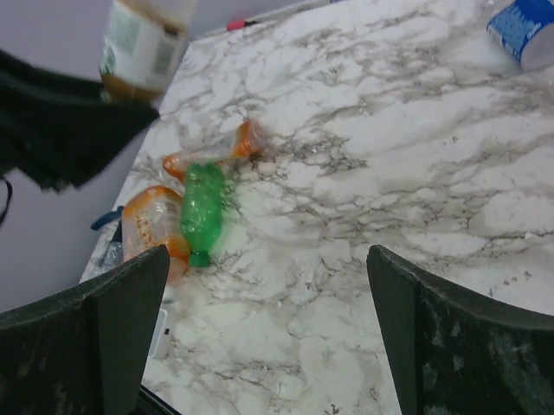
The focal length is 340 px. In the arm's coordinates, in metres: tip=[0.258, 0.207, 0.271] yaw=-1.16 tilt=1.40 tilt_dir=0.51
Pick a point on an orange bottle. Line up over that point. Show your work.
Orange bottle: at (151, 218)
Where the gripper would land: (405, 333)
Gap right in the picture ≈ -0.339 m
Gap up in the picture ≈ 0.194 m
Picture right, in the arm's axes = (cos(yaw), sin(yaw)) = (cos(-1.16), sin(-1.16)) = (0.399, -0.917)
Picture up, in the arm's axes = (-sin(yaw), cos(yaw)) = (0.917, 0.399)
Move = gap right * picture right + gap up * picture up = -0.339 * (0.399, -0.917) + 0.194 * (0.917, 0.399) = (0.043, 0.388) m
Target = tip + move = (0.258, 0.207) + (0.043, 0.388) = (0.301, 0.595) m
Distance to move = sqrt(0.043^2 + 0.388^2) = 0.390 m
Lined up to begin with (within 0.02 m)? 0.390 >= 0.02, so no
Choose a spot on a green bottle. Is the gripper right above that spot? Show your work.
Green bottle: at (202, 207)
Where the gripper would land: (405, 333)
Gap right in the picture ≈ -0.249 m
Gap up in the picture ≈ 0.198 m
Picture right, in the arm's axes = (cos(yaw), sin(yaw)) = (cos(-1.16), sin(-1.16)) = (0.399, -0.917)
Picture up, in the arm's axes = (-sin(yaw), cos(yaw)) = (0.917, 0.399)
Move = gap right * picture right + gap up * picture up = -0.249 * (0.399, -0.917) + 0.198 * (0.917, 0.399) = (0.082, 0.307) m
Target = tip + move = (0.258, 0.207) + (0.082, 0.307) = (0.340, 0.514) m
Distance to move = sqrt(0.082^2 + 0.307^2) = 0.318 m
Lined up (within 0.02 m)? 0.318 >= 0.02, so no
